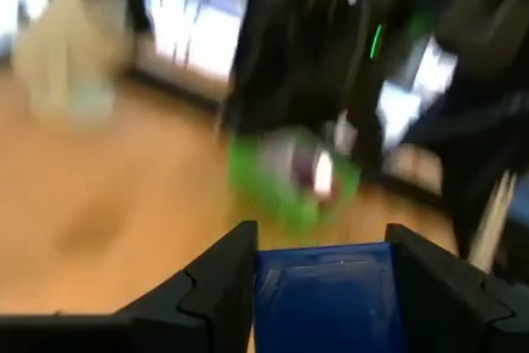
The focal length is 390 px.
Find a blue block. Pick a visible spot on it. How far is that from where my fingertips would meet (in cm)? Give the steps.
Where the fingertips would meet: at (320, 240), depth: about 11.0 cm
Blue block: at (330, 336), depth: about 7.9 cm
Forward = object depth - fingertip depth = 7.9 - 11.0 = -3.1 cm
Right of the fingertips: about -0.1 cm
Down from the fingertips: about 1.4 cm
Total distance = sqrt(forward^2 + right^2 + down^2) = sqrt((-3.1)^2 + (-0.1)^2 + 1.4^2) = 3.4 cm
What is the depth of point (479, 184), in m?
0.607
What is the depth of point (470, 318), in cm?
6.4
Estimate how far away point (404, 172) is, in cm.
67.8
